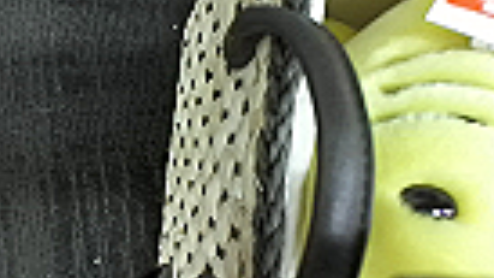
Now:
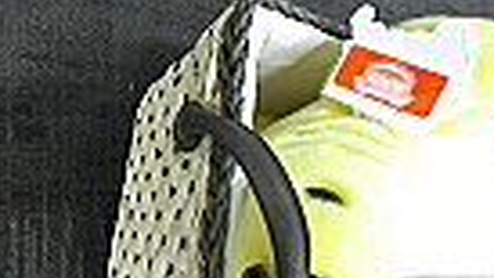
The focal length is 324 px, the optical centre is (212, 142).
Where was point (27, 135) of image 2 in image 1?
[74, 87]
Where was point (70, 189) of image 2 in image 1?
[124, 140]
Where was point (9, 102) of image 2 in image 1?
[53, 53]
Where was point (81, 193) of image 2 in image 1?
[135, 143]
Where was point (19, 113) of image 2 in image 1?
[65, 64]
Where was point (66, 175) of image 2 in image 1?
[118, 125]
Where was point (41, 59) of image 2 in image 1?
[79, 4]
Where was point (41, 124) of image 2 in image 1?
[87, 74]
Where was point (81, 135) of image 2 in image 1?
[128, 83]
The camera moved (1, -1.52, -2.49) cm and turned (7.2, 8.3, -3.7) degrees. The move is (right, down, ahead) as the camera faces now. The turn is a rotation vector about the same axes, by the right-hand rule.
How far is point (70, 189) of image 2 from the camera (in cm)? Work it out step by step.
In image 1: (124, 140)
Lens distortion: small
With the camera's turn undone = (124, 140) rotated by (-7.2, -8.3, 3.7) degrees = (69, 174)
Parallax in y = 174 - 189 = -15 px
Pixels from centre = 174 - 142 = 32 px
Depth = (focal length * move down - pixels from centre * move ahead) / parallax = (324 * (-1.52) - 32 * (-2.49)) / (-15) = (-492.48 - (-79.68)) / (-15) = -412.8 / (-15) = 27.5 cm
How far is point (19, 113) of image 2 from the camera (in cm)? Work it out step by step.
In image 1: (65, 64)
Lens distortion: small
With the camera's turn undone = (65, 64) rotated by (-7.2, -8.3, 3.7) degrees = (13, 90)
Parallax in y = 90 - 113 = -23 px
Pixels from centre = 90 - 142 = -52 px
Depth = (focal length * move down - pixels from centre * move ahead) / parallax = (324 * (-1.52) - (-52) * (-2.49)) / (-23) = (-492.48 - 129.48) / (-23) = -621.96 / (-23) = 27.0 cm
